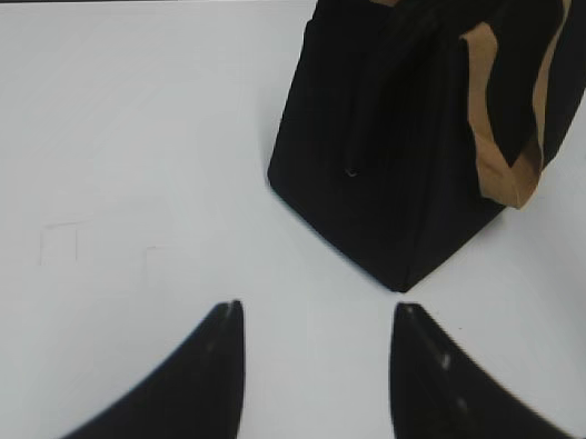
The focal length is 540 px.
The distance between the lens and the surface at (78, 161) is 49.3 cm.
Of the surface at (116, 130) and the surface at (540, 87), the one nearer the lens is the surface at (540, 87).
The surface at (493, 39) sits 27.9 cm from the camera.
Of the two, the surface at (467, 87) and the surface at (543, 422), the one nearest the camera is the surface at (543, 422).
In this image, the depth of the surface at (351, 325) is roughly 40.0 cm.
